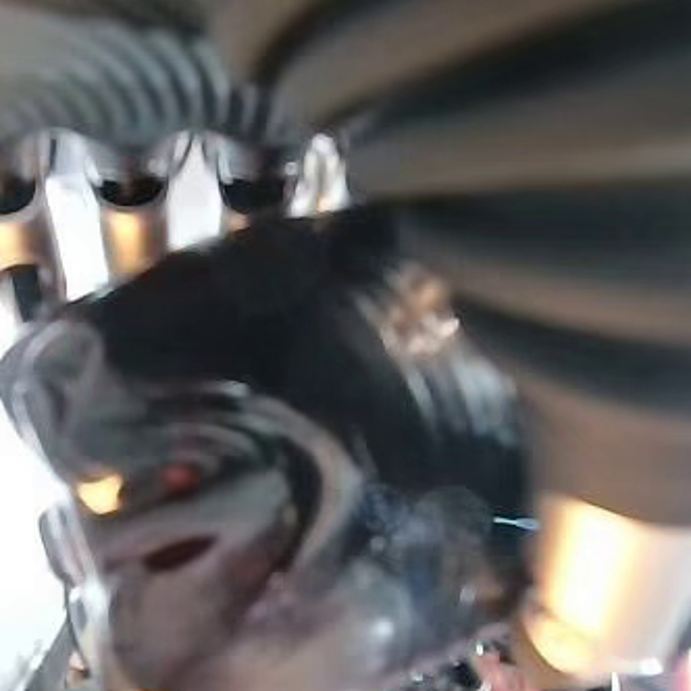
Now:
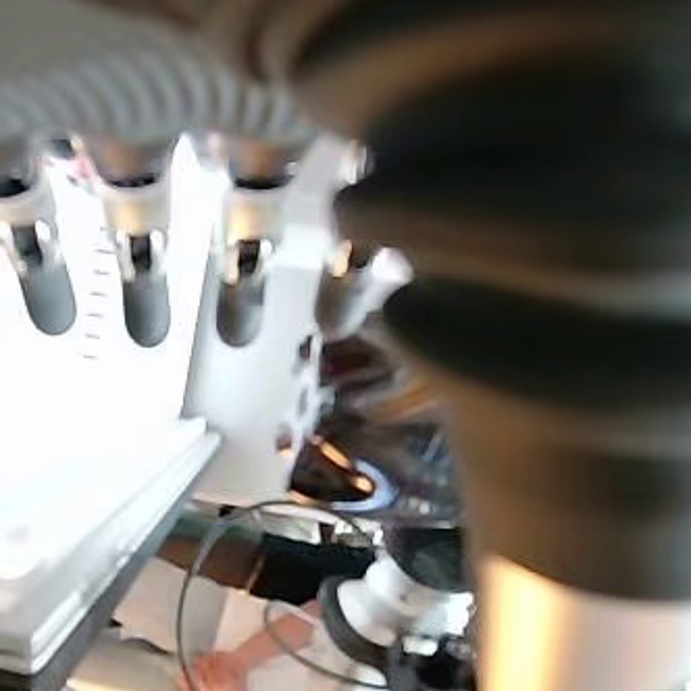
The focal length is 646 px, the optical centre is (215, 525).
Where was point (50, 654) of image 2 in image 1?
out of view
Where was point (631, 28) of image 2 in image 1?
on the gripper
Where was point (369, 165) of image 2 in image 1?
on the gripper
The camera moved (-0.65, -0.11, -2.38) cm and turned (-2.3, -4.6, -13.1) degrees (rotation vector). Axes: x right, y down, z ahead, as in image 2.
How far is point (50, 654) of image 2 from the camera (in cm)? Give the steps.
Match in image 1: out of view, so can't triangulate
Depth: about 21.7 cm
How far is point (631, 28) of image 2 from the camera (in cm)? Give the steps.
Match in image 1: it moves with the camera, so can't triangulate
Depth: about 4.4 cm
